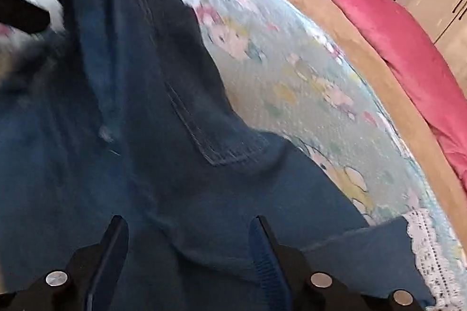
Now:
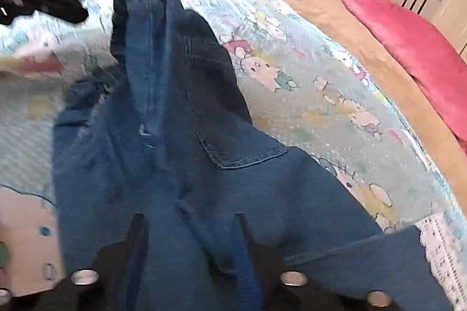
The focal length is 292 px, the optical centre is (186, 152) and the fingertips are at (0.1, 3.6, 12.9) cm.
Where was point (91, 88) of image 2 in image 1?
[40, 51]
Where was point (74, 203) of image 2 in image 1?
[11, 185]
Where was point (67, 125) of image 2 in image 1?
[8, 93]
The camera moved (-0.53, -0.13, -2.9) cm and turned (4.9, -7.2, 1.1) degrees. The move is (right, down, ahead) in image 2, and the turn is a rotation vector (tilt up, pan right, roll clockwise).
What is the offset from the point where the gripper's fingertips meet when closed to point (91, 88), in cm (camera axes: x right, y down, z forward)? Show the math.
Match in image 1: (40, 51)
Lens distortion: too large to triangulate
Depth ~ 23.2 cm
Right of the camera ~ -8.0 cm
Down from the camera ~ -5.4 cm
Offset = (right, down, depth) - fingertips = (-8.0, -5.4, 23.2) - (0.1, 3.6, 12.9) = (-8.1, -9.0, 10.3) cm
If I closed now, would that point be between the fingertips? no
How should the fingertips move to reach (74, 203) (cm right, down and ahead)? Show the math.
Match in image 1: (11, 185)
Lens distortion: too large to triangulate
Depth ~ 17.2 cm
Right of the camera ~ -7.0 cm
Down from the camera ~ 3.2 cm
Offset = (right, down, depth) - fingertips = (-7.0, 3.2, 17.2) - (0.1, 3.6, 12.9) = (-7.1, -0.4, 4.3) cm
If I closed now, would that point be between the fingertips? no
